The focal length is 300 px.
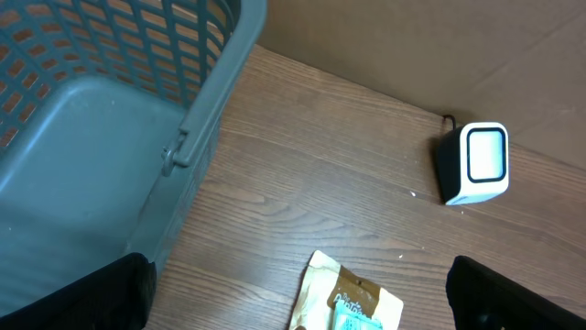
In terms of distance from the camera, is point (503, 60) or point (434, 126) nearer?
point (503, 60)

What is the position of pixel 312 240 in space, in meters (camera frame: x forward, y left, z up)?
(0.448, -0.027, -0.112)

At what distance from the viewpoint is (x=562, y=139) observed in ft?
1.74

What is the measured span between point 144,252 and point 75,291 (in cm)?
9.0

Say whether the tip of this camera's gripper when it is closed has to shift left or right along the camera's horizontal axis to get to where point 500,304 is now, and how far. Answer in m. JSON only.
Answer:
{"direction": "right", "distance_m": 0.049}

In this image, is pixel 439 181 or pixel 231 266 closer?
pixel 231 266

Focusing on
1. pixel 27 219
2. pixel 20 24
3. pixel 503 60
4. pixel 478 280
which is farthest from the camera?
pixel 503 60

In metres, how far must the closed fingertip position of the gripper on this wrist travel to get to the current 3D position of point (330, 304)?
0.35

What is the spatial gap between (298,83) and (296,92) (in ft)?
0.06

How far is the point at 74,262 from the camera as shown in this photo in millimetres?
366

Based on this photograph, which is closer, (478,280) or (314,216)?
(478,280)

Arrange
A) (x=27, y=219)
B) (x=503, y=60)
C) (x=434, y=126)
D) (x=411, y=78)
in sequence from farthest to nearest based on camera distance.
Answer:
(x=434, y=126), (x=411, y=78), (x=503, y=60), (x=27, y=219)

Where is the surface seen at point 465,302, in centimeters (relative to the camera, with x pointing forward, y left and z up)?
(8.2, -4.8, -3.8)

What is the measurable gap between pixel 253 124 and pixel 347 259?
25.9 cm

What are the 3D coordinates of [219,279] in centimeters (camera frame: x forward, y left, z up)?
(40.8, 10.4, -15.5)

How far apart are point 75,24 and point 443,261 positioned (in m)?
0.60

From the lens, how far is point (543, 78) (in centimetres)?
42.5

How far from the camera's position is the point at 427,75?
1.601ft

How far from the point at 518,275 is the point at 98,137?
2.273 ft

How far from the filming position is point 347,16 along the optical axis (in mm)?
433

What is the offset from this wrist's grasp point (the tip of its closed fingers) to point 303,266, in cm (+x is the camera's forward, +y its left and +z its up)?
(33.9, -1.4, -11.2)

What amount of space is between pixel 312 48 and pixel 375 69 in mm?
114

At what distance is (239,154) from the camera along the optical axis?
0.47m

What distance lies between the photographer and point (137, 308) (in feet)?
0.30

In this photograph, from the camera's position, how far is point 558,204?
1.817 feet

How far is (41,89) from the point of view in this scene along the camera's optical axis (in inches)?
15.13

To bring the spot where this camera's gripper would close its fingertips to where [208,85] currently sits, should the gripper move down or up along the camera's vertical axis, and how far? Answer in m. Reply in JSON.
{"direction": "up", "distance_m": 0.081}
